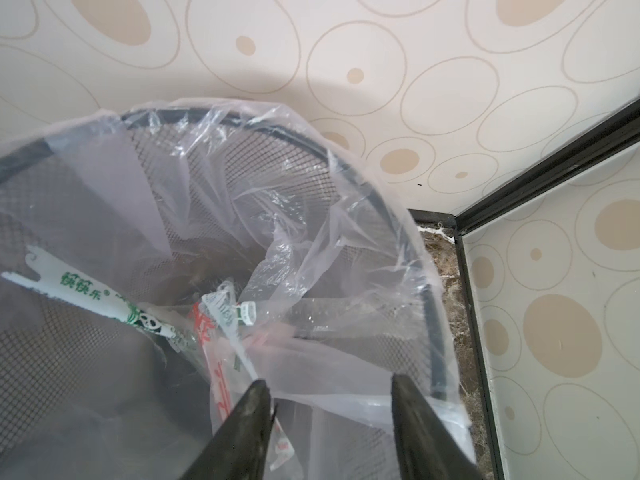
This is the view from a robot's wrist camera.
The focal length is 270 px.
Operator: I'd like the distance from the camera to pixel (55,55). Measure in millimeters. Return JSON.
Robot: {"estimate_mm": 276}
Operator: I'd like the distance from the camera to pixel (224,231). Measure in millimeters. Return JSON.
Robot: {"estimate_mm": 236}
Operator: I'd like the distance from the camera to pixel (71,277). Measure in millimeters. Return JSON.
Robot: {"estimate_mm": 138}
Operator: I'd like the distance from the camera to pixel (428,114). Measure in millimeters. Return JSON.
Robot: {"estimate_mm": 320}
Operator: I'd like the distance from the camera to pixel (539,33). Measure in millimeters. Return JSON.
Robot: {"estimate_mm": 231}
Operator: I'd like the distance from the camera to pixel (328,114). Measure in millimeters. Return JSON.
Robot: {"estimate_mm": 328}
